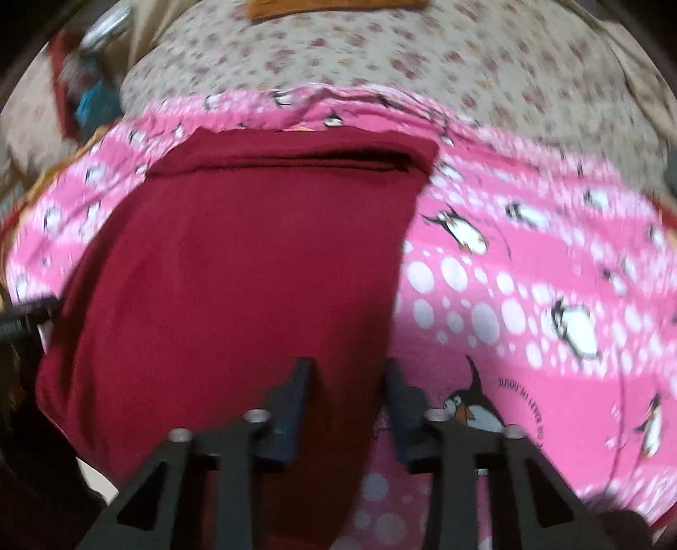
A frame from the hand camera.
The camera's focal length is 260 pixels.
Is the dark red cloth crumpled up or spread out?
Mostly spread out, folded over at the far end.
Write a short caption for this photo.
A gripper reaches toward a dark red cloth laid over pink penguin-print fabric.
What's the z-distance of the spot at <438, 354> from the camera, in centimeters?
12.5
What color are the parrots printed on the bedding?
They're penguins, in black and white.
